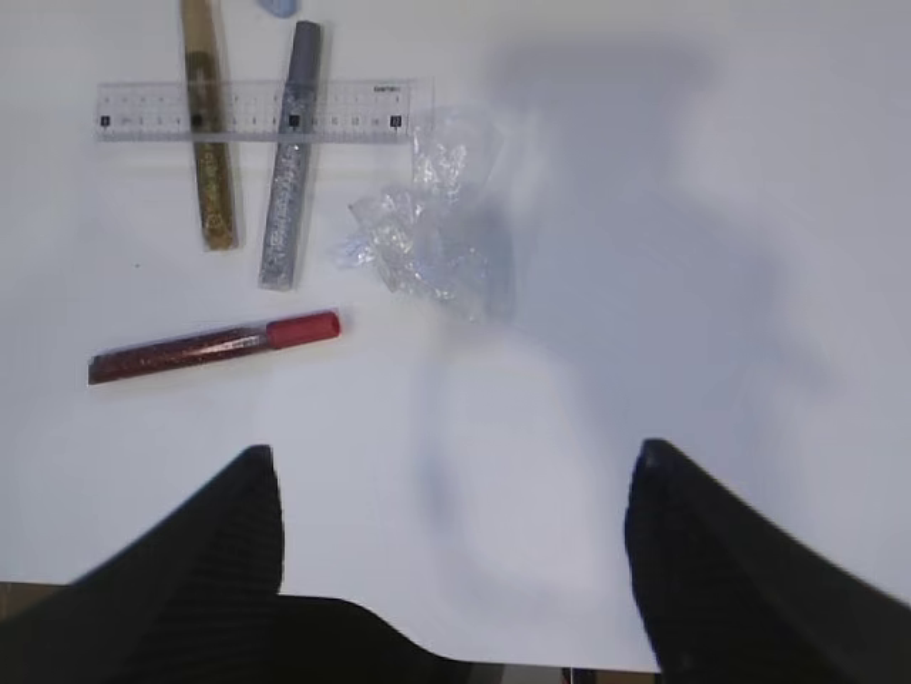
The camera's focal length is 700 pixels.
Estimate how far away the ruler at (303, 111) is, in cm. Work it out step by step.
Actual size: about 17.1 cm
Edges: (96, 111), (423, 111)
Size in the image = 423 - 96 = 327 px
Distance from the camera = focal length * actual size / size in the image = 700 * 17.1 / 327 = 36.6 cm
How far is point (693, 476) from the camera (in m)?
0.10
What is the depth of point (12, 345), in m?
0.37
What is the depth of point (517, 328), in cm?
32.9
